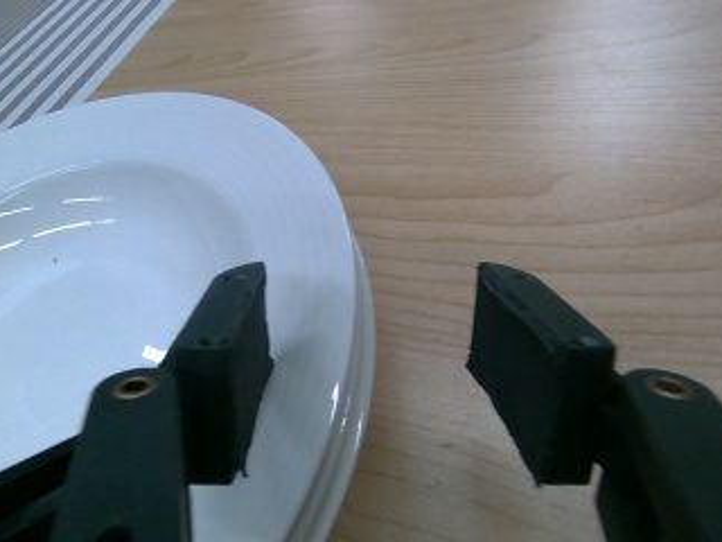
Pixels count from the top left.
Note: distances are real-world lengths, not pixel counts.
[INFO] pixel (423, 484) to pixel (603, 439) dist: 7.4 cm
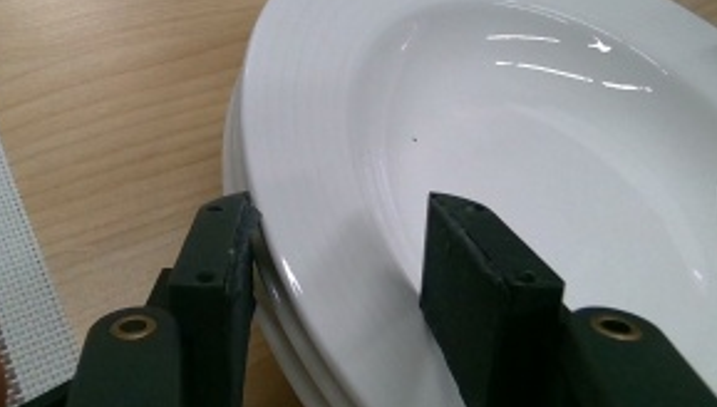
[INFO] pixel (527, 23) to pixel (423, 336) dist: 14.2 cm
